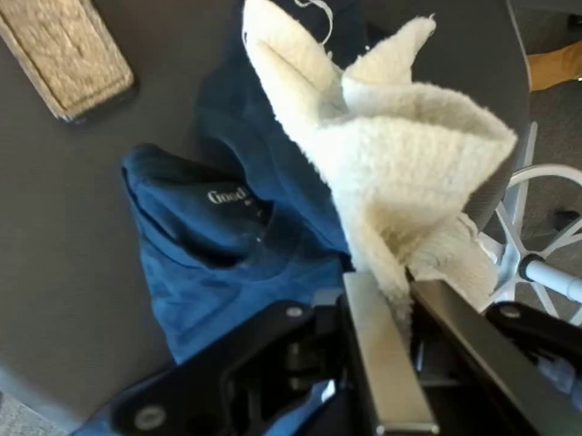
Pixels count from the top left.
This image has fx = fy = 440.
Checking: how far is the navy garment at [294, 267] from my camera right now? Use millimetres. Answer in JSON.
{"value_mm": 240}
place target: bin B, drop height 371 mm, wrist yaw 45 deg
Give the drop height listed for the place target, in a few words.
371 mm
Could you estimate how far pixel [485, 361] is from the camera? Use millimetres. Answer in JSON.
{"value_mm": 92}
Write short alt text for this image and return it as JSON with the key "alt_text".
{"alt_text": "Gripper holding a cream cloth over a dark table with a navy garment and a tan block-shaped object"}
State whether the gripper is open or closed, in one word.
Closed
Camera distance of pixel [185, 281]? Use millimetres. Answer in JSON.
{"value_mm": 252}
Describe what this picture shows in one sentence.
A gripper holds a cream-coloured cloth above a dark table where a navy garment and a tan, block-shaped object are lying.
